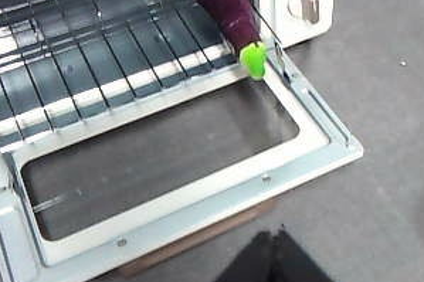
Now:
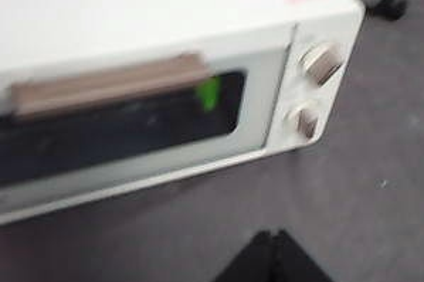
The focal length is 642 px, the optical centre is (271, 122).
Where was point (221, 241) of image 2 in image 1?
[243, 134]
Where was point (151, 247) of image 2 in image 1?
[175, 147]
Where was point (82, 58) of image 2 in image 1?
out of view
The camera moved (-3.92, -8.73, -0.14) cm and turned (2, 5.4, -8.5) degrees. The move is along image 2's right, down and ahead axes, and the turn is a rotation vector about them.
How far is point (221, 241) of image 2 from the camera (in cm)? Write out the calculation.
Same point in image 1: (243, 134)
Lens distortion: small
Without the rotation = (243, 134) rotated by (-2, -5.4, 8.5) degrees = (179, 148)
Disparity in y = 148 − 241 = -93 px
Pixels from centre = 148 − 122 = 26 px
Depth = (focal length × move down − pixels from centre × move ahead) / disparity = (642 × (-8.73) − 26 × (-0.14)) / (-93) = (-5604.66 − (-3.64)) / (-93) = -5601.02 / (-93) = 60.2 cm
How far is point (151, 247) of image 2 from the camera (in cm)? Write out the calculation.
Same point in image 1: (175, 147)
Lens distortion: small
Without the rotation = (175, 147) rotated by (-2, -5.4, 8.5) degrees = (108, 151)
Disparity in y = 151 − 247 = -96 px
Pixels from centre = 151 − 122 = 29 px
Depth = (focal length × move down − pixels from centre × move ahead) / disparity = (642 × (-8.73) − 29 × (-0.14)) / (-96) = (-5604.66 − (-4.06)) / (-96) = -5600.6 / (-96) = 58.3 cm
